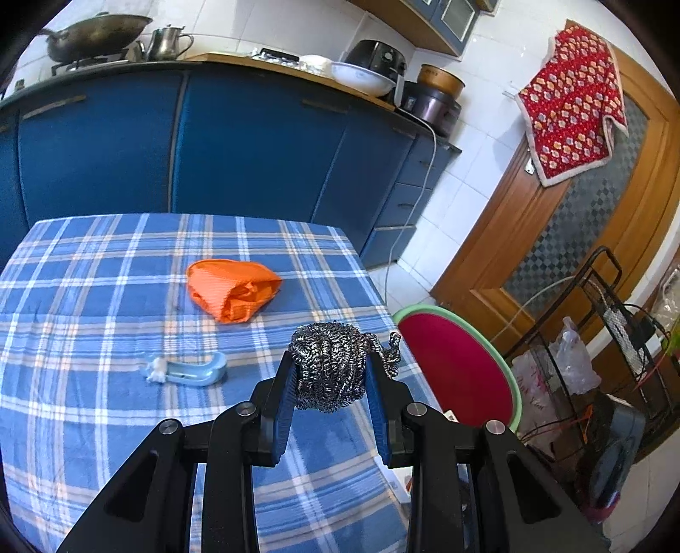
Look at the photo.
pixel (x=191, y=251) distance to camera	288 millimetres
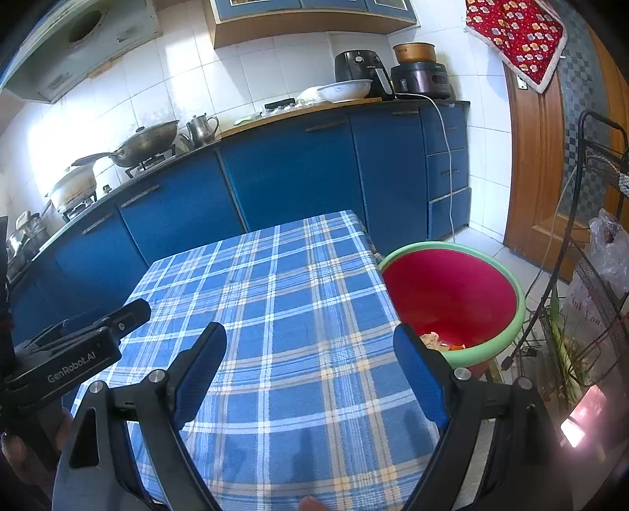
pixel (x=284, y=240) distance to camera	493 millimetres
